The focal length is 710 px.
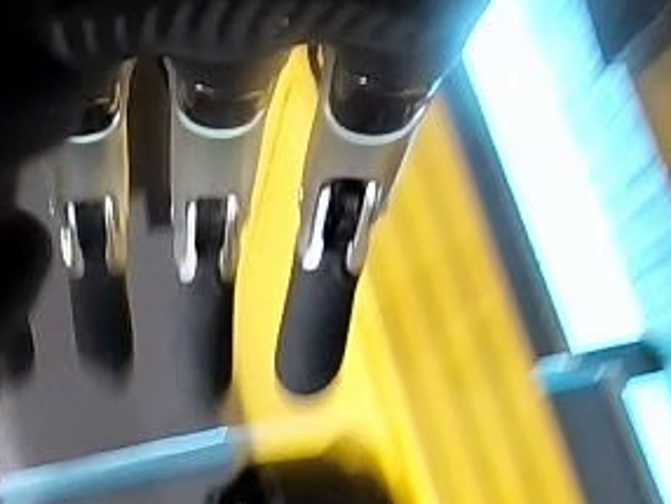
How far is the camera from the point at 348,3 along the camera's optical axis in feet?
0.226

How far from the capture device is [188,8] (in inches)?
2.36

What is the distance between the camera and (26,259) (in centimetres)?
6.4

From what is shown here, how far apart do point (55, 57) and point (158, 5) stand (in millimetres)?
11

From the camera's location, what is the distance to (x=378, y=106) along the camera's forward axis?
0.370ft

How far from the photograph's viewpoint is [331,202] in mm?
131

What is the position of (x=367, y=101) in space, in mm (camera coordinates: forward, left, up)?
(112, -4, 21)

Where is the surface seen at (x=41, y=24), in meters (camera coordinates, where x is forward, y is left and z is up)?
(0.048, 0.020, 0.015)

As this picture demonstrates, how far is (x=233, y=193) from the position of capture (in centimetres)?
15.0

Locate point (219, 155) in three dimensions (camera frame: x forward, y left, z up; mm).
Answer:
(140, 22, 18)

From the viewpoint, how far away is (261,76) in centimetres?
12.9

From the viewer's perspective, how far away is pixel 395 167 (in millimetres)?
133

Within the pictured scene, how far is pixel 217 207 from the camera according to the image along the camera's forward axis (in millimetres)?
159
